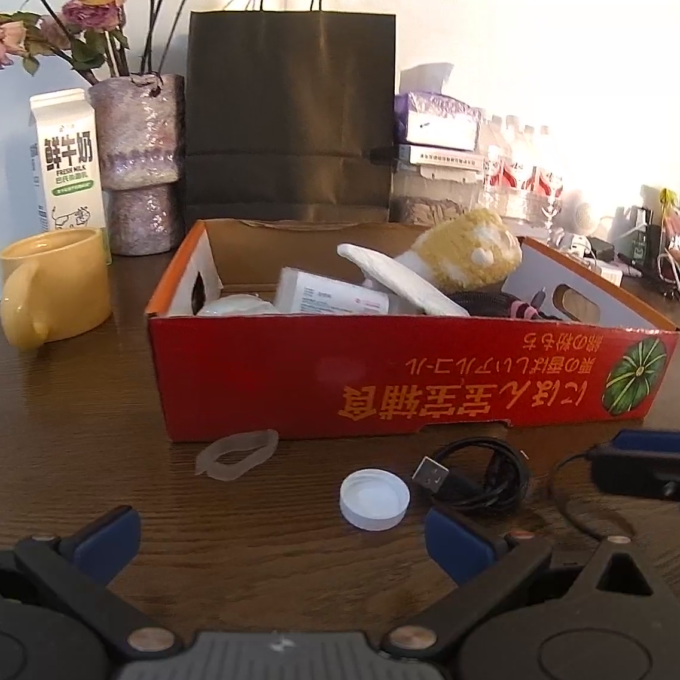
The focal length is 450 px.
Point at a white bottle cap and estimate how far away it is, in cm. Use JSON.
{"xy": [374, 499], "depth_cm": 18.2}
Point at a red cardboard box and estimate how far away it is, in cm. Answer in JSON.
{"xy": [406, 383], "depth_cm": 21.1}
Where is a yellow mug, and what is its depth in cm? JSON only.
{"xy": [59, 287], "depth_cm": 30.9}
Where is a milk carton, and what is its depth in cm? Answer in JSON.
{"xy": [67, 161], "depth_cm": 41.7}
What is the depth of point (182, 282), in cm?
24.9
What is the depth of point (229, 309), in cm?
25.1
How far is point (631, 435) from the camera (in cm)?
15.7
